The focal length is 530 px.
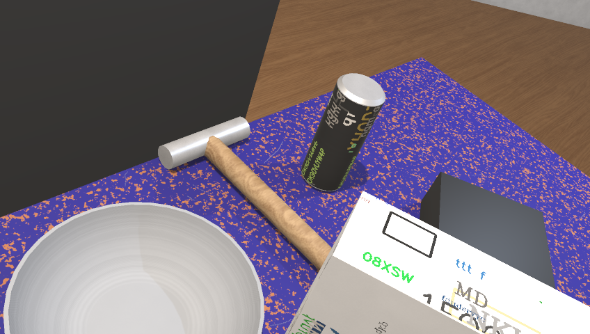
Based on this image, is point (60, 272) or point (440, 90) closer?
point (60, 272)

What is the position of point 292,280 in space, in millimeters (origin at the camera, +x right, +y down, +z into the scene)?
(-2, 109, 513)

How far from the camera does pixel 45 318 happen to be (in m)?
0.402

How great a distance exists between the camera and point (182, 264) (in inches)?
18.71

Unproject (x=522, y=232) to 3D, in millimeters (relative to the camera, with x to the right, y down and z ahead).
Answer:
(248, 72, 582)

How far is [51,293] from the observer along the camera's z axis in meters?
0.416

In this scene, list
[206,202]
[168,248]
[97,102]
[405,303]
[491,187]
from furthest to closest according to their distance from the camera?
[97,102] > [491,187] > [206,202] > [168,248] > [405,303]

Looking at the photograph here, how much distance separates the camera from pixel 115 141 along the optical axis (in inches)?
41.77

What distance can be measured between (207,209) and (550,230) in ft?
1.456

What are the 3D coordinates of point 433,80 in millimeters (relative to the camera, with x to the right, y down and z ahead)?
(230, -144, 888)

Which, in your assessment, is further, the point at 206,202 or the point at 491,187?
the point at 491,187

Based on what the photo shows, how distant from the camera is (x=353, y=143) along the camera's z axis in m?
0.564

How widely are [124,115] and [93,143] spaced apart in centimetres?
7.9

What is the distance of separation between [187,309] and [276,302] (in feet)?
0.272

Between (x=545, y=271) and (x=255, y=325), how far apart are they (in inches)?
12.46

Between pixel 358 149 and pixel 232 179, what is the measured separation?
0.460 feet

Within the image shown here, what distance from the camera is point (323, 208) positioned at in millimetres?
596

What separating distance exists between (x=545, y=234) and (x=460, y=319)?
0.370m

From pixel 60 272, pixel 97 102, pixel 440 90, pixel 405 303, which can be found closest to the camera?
pixel 405 303

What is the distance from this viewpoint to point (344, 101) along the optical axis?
53.4 centimetres

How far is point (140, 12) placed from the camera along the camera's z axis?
891 mm

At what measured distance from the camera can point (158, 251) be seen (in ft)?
1.559

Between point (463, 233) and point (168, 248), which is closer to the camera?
point (168, 248)
